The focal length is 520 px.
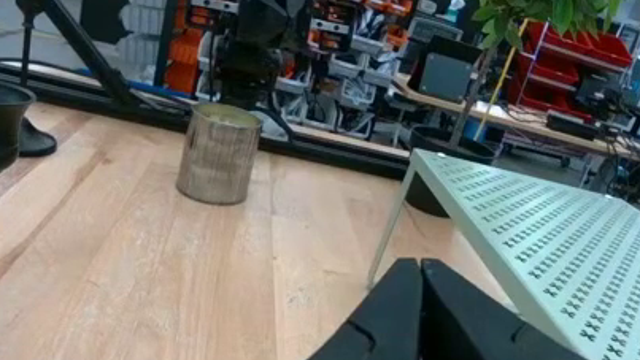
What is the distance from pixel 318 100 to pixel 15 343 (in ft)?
7.232

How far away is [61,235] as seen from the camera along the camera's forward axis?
42.6 cm

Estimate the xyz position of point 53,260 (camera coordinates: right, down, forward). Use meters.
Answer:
(-0.195, 0.060, 0.393)

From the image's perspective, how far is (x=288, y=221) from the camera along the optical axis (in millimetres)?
555

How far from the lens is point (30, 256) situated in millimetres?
391

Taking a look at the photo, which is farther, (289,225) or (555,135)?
(555,135)

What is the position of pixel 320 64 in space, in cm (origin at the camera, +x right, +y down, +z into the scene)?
(0.5, -53.2, 239.3)

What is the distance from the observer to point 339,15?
7.423ft

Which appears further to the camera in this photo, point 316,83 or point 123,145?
point 316,83

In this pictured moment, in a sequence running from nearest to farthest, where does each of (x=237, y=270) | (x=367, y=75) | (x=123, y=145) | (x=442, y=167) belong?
(x=442, y=167), (x=237, y=270), (x=123, y=145), (x=367, y=75)

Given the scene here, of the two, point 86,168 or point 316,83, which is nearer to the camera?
point 86,168

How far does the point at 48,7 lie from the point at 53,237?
35.1 cm

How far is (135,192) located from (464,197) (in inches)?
13.20

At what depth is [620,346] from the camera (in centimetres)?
20.4

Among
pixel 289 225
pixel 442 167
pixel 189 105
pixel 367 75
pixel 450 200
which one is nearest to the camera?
pixel 450 200

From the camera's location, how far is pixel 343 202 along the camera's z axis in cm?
64.3

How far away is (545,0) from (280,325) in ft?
1.480

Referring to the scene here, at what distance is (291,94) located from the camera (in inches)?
95.28

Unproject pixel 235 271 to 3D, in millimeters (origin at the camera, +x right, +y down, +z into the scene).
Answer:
(-70, 78, 438)

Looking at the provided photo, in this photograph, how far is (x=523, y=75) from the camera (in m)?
3.601

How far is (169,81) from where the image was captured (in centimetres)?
274.9

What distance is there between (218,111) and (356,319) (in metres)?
0.517
